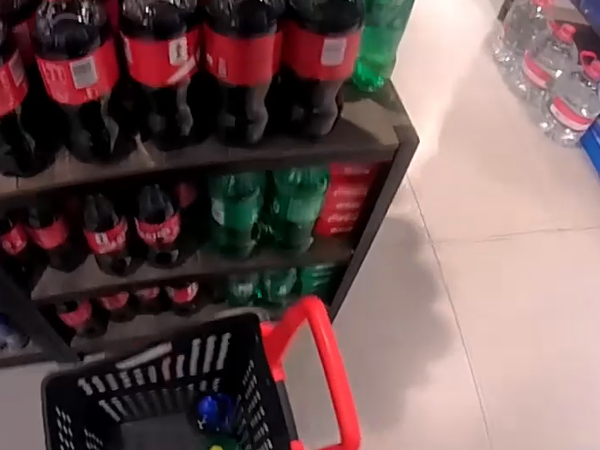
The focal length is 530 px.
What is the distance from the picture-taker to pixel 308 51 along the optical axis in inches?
26.92

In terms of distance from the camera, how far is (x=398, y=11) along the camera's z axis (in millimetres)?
758

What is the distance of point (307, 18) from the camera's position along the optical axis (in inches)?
25.33

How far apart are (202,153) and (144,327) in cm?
65.9

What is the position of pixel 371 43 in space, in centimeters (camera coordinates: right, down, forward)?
(11.7, -29.3, 80.9)

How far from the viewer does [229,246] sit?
3.542ft

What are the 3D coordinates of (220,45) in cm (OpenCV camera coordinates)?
(-9.5, -23.1, 64.2)

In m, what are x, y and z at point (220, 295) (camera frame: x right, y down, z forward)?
(-0.211, 0.185, 1.379)

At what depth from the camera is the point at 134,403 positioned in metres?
1.167

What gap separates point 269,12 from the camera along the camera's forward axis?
61.4 cm

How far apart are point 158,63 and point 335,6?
0.234 m

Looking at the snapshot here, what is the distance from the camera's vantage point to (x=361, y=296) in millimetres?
1636

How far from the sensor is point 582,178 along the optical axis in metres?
2.084

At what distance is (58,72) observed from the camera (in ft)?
1.920
